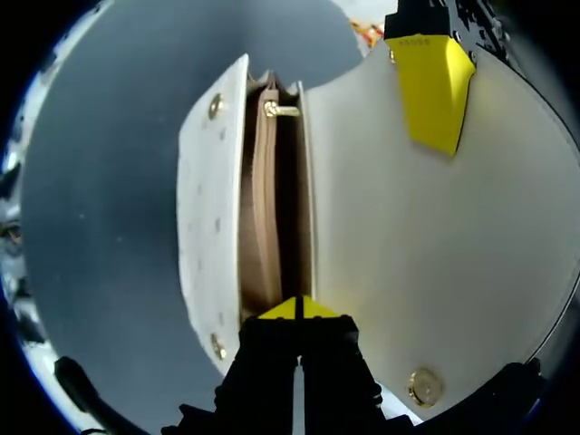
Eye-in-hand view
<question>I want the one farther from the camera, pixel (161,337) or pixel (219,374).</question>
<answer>Pixel (219,374).</answer>
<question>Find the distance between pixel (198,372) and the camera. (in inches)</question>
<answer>6.6 inches.</answer>
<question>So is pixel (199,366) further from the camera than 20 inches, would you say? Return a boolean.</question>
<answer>False</answer>
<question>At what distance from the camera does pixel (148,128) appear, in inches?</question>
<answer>5.3 inches.</answer>
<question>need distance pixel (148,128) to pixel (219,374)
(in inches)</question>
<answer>12.2 inches.</answer>
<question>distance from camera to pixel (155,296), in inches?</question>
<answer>5.8 inches.</answer>
